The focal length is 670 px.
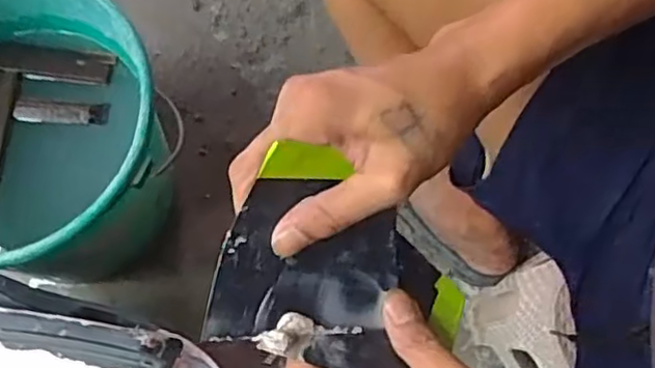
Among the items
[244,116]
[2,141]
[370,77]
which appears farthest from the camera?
[244,116]

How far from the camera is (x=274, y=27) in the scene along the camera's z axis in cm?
86.0

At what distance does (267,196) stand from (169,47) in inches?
23.39

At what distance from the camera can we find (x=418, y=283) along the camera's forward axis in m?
0.395

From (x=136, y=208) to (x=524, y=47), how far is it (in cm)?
45.5

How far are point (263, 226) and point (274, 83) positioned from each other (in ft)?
1.775

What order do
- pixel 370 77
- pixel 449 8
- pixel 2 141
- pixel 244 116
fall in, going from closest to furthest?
pixel 370 77, pixel 449 8, pixel 2 141, pixel 244 116

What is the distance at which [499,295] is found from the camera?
710mm

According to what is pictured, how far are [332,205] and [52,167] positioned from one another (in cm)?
43.0

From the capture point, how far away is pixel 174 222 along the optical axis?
771 millimetres

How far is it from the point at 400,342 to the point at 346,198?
0.287 ft

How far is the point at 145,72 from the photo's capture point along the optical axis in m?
0.560

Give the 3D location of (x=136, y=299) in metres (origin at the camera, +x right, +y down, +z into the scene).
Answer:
(-0.218, 0.131, 0.740)

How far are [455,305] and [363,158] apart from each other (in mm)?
116

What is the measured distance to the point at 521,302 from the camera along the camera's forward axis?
636 millimetres

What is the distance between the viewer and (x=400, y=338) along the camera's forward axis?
0.348 meters

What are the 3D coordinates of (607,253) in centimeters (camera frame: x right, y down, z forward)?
(19.4, 4.9, 48.6)

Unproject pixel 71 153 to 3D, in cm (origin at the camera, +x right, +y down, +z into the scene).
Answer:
(-25.6, -3.0, 64.5)

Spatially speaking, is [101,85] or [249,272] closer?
[249,272]

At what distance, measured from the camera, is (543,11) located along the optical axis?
1.098 feet

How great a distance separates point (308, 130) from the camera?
0.990 ft

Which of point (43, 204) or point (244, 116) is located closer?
point (43, 204)
